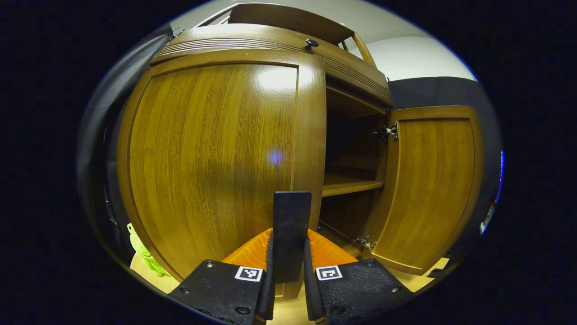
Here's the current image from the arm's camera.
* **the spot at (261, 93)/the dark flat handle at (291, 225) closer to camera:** dark flat handle at (291, 225)
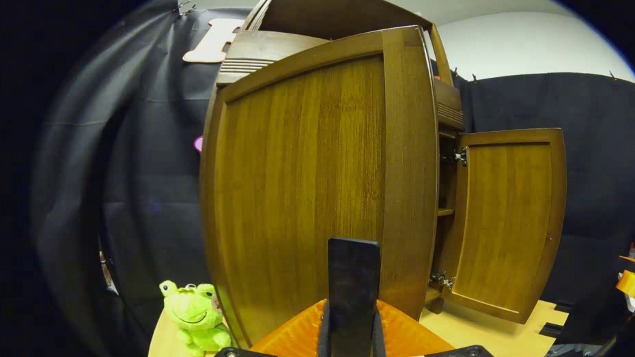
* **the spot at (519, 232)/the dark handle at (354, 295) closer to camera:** dark handle at (354, 295)
